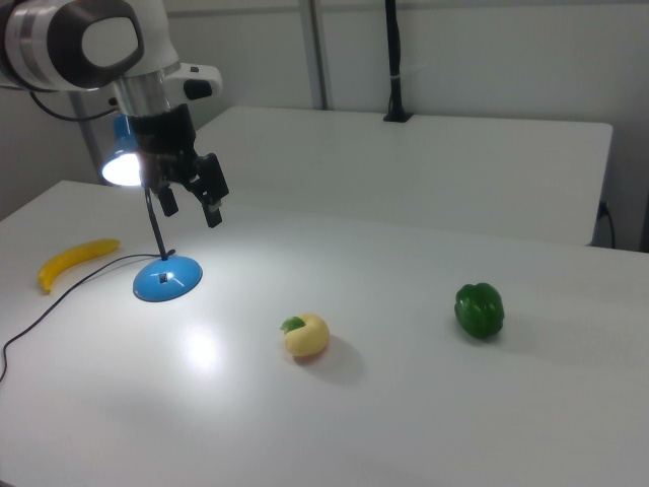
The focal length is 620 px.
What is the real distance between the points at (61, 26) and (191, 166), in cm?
23.2
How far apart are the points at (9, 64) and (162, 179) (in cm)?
24.4
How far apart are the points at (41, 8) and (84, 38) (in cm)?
5.7
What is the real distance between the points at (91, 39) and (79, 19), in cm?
2.1
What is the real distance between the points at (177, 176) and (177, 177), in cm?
0.2
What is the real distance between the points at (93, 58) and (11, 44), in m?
0.091
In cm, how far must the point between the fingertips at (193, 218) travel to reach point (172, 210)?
4.3
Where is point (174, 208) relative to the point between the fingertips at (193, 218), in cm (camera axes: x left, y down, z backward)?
3.2, -1.6, -2.5
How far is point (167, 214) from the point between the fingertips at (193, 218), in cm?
4.4
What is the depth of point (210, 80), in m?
0.746
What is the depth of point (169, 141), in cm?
76.9
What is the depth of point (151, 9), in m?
0.699
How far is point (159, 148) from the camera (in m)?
0.771
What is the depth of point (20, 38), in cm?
63.5
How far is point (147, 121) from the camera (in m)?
0.761
